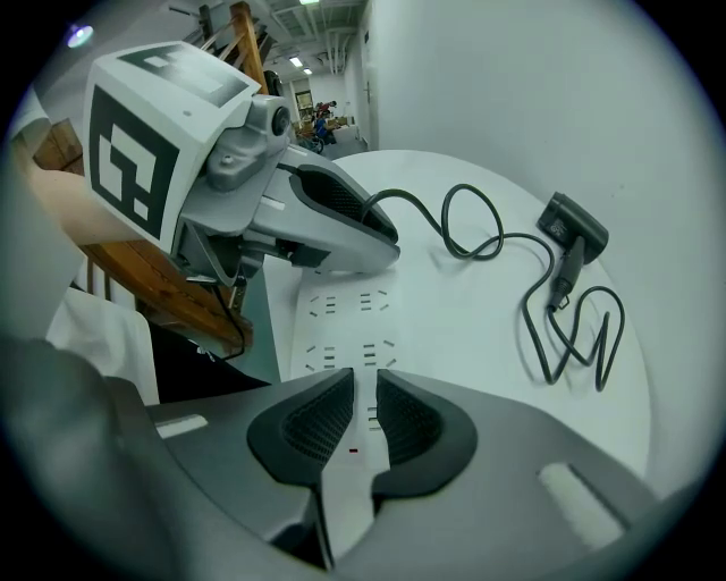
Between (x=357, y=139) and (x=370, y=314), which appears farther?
(x=357, y=139)

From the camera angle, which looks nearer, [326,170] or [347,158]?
[326,170]

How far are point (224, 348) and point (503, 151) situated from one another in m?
1.612

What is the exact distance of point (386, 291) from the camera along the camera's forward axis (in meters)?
0.138

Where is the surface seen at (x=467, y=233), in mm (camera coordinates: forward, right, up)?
(214, 142, 74)

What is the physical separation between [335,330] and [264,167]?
120 millimetres

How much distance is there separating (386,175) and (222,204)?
342 mm

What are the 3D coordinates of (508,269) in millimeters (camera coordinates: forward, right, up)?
(177, 178, 21)

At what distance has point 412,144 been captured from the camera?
0.948 m

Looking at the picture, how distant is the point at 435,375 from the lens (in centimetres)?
12.8

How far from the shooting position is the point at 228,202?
0.062 metres

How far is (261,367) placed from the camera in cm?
86.9

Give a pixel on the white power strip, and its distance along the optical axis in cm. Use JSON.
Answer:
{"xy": [346, 323], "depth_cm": 13.1}

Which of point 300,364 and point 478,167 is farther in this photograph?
point 478,167

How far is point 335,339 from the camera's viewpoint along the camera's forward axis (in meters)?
0.127

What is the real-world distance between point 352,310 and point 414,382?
0.071 meters

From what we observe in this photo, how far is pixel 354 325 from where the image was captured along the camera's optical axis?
0.426 feet

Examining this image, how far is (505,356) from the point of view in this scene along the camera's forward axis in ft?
0.418
